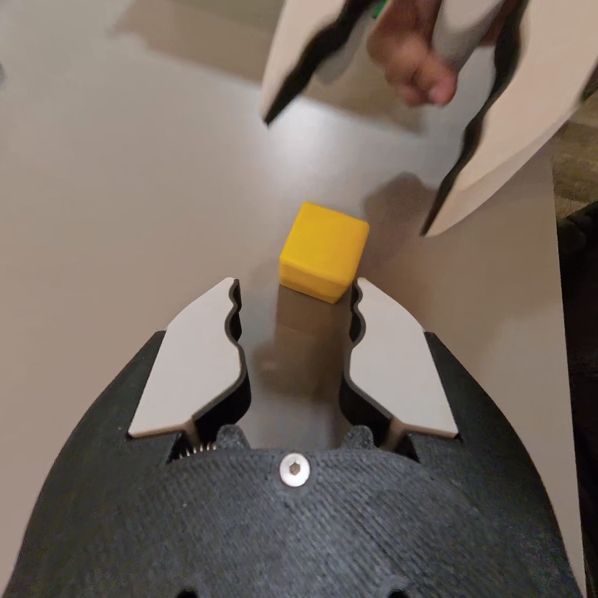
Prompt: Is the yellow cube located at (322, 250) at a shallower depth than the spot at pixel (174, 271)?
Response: Yes

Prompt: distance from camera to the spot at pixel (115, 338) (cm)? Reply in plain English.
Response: The distance from the camera to the spot at pixel (115, 338) is 15.3 centimeters.

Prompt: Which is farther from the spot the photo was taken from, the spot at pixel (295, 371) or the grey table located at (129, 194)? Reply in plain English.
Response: Comparing the grey table located at (129, 194) and the spot at pixel (295, 371), the more distant object is the grey table located at (129, 194).

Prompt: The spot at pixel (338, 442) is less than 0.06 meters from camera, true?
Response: No

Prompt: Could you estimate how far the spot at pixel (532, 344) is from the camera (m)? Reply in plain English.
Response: The spot at pixel (532, 344) lies at roughly 0.175 meters from the camera.

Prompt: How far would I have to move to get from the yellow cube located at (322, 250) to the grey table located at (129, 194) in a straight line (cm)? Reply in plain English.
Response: Going straight from the yellow cube located at (322, 250) to the grey table located at (129, 194) covers 15.1 centimeters.

